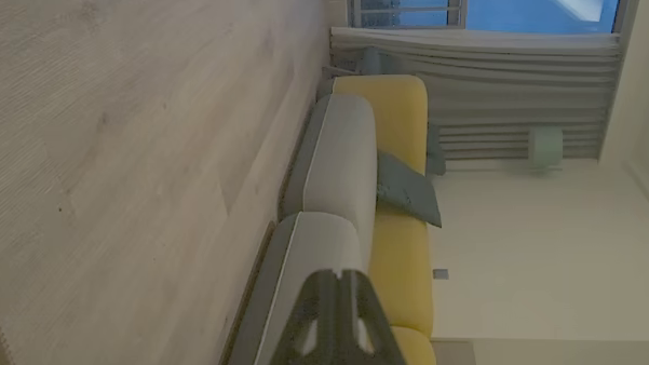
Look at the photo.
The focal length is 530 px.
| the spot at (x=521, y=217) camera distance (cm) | 365.5 |
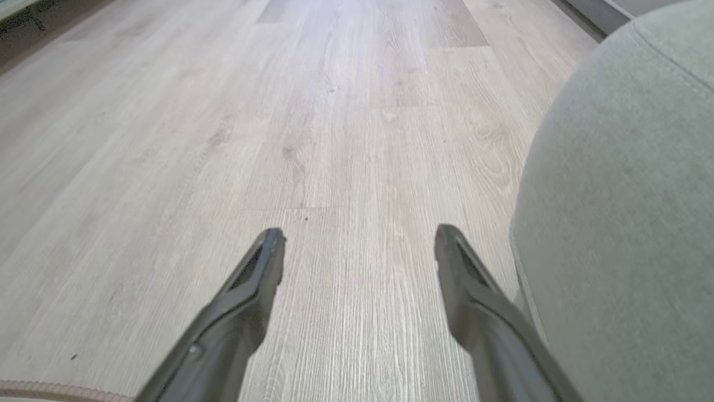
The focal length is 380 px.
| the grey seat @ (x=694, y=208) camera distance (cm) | 17.6 |
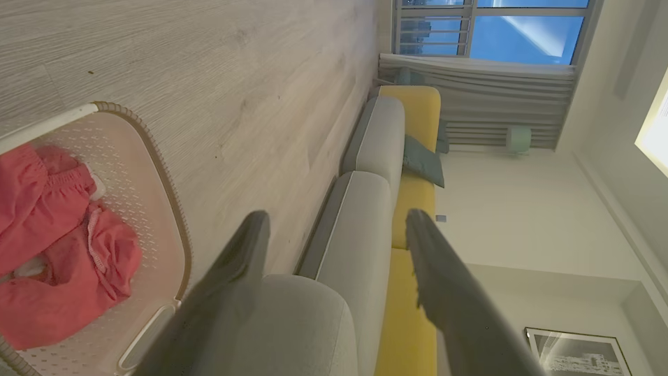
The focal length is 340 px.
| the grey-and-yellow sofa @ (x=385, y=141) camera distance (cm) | 234.8 |
